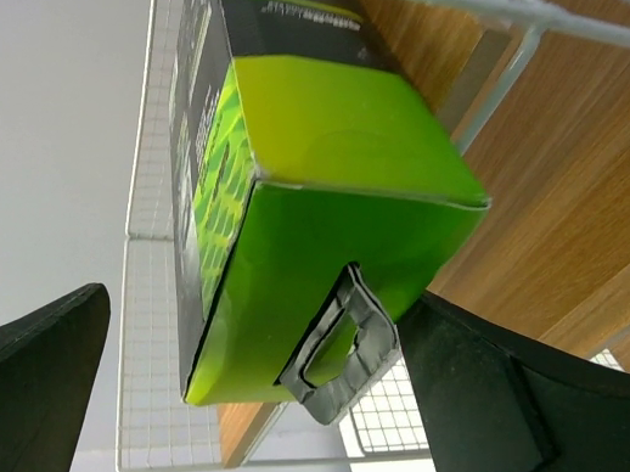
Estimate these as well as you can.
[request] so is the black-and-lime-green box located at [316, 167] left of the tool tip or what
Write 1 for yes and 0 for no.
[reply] 0
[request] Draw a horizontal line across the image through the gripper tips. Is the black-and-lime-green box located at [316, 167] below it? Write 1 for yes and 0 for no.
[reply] 0
